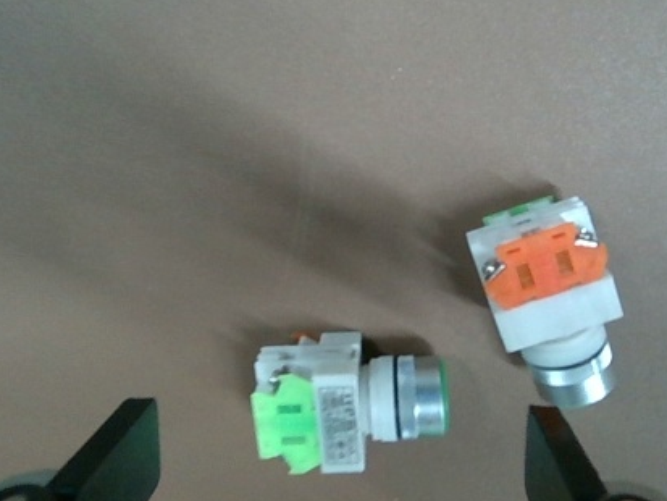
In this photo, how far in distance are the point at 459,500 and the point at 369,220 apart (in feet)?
0.385

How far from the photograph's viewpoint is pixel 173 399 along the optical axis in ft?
0.788

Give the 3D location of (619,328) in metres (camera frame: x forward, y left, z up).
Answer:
(0.213, -0.099, -0.027)

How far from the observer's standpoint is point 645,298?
0.208 m

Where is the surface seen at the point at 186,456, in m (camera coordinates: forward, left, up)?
(0.249, 0.055, -0.078)

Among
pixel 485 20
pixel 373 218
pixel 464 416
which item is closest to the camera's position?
pixel 485 20

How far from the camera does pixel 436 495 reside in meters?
0.244

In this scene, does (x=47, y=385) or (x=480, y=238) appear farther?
(x=47, y=385)

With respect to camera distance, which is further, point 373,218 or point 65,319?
point 65,319

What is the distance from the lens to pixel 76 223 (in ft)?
0.719

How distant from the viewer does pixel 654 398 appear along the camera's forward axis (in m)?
0.221

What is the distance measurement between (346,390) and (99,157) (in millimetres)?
110

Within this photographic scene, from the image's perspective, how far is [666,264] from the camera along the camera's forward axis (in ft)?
0.665

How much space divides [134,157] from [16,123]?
3.9 centimetres

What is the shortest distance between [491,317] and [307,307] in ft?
0.211

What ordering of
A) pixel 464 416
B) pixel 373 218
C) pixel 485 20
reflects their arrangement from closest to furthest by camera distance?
pixel 485 20 → pixel 373 218 → pixel 464 416

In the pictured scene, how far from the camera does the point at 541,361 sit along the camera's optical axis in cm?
19.2

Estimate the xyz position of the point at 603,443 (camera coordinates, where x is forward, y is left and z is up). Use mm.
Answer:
(229, -100, -71)

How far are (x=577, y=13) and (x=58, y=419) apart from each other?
232mm

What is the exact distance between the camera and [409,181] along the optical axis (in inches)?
7.96

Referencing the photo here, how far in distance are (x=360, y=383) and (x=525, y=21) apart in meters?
0.125

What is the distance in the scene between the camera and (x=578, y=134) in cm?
19.1
